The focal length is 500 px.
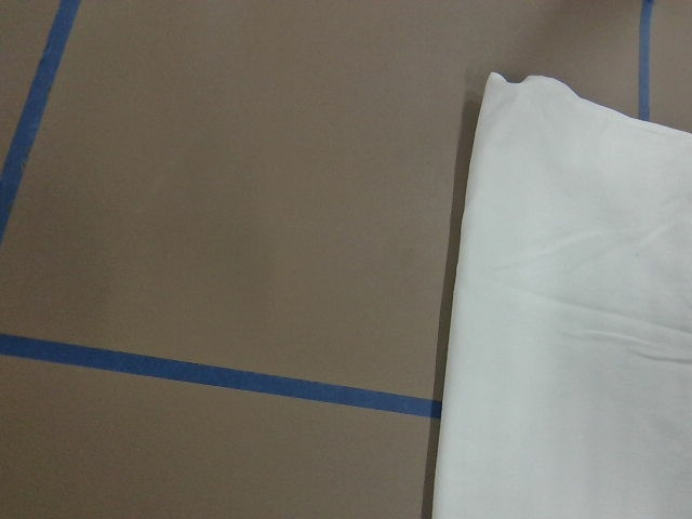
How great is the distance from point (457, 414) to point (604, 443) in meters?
0.102

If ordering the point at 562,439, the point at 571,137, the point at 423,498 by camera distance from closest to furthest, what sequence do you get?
the point at 423,498
the point at 562,439
the point at 571,137

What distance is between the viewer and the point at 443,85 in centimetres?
34.0

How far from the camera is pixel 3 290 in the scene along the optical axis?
0.250 metres

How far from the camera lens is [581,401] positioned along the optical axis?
31.7 centimetres

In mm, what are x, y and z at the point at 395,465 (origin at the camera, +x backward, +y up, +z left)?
(-280, -113, -27)

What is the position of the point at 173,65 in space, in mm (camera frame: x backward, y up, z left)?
(-295, 116, 102)

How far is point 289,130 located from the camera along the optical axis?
1.000 feet

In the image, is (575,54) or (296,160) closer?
(296,160)

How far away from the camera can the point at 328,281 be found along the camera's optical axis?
0.958 ft

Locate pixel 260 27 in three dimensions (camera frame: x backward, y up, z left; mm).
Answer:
(-314, 147, 54)

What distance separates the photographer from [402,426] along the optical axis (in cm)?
28.6

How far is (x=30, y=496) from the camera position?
0.235 meters

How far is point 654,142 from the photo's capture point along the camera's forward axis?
1.239 feet

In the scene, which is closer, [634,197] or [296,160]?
[296,160]

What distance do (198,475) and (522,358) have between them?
19.9cm

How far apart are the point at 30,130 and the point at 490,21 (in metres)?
0.305

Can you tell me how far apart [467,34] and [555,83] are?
2.77 inches

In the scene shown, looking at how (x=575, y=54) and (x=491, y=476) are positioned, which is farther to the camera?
(x=575, y=54)

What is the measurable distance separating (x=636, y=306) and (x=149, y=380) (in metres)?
0.312

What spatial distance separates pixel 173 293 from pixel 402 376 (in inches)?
5.37

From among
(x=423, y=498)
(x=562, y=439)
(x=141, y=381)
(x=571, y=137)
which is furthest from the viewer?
(x=571, y=137)

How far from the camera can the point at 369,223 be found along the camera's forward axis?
0.306m
